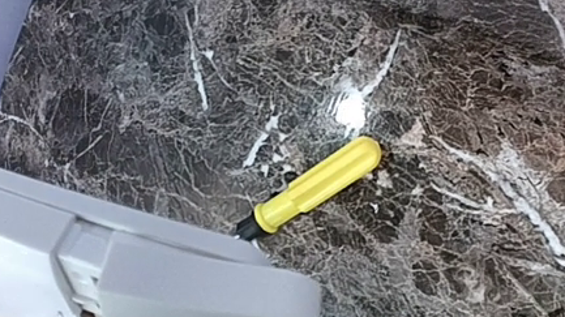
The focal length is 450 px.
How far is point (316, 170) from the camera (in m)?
0.243
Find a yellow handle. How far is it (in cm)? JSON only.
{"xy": [354, 159], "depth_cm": 22.9}
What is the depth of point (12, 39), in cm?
55.9
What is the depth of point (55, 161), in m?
0.431
